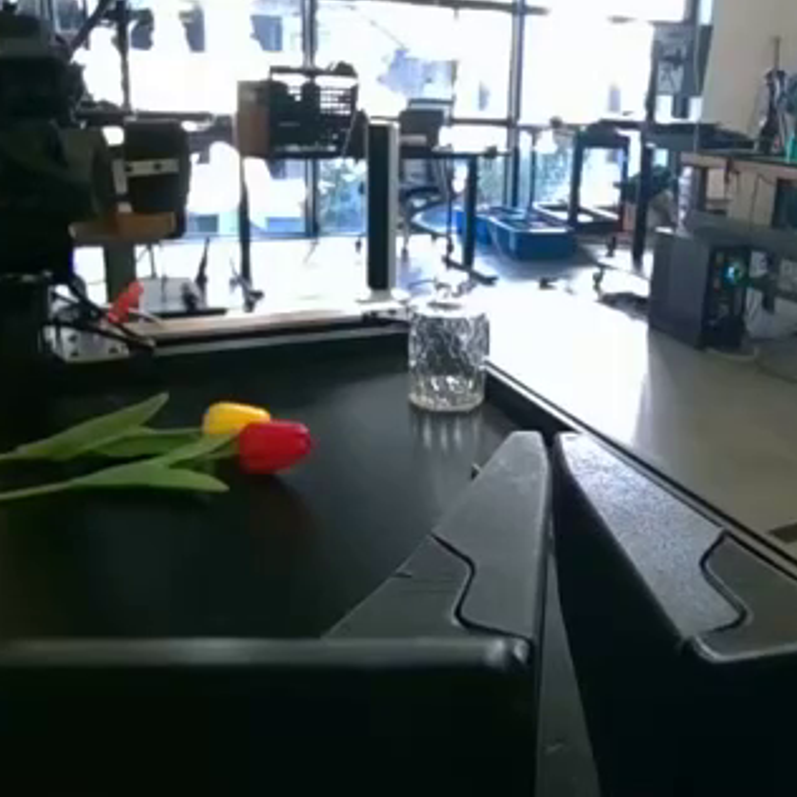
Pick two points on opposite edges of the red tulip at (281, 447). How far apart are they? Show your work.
Real size ≈ 4.7 cm
Edges: (238, 447), (311, 447)
Apparent size = 311 - 238 = 73 px
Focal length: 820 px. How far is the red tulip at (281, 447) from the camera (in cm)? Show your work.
Distance from the camera = focal length · real size / apparent size = 820 · 4.7 / 73 = 52.8 cm
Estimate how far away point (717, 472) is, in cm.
253.8
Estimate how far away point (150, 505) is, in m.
0.498
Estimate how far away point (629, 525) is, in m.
0.077
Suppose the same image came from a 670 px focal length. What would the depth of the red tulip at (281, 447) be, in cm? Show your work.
Distance from the camera = focal length · real size / apparent size = 670 · 4.7 / 73 = 43.1 cm
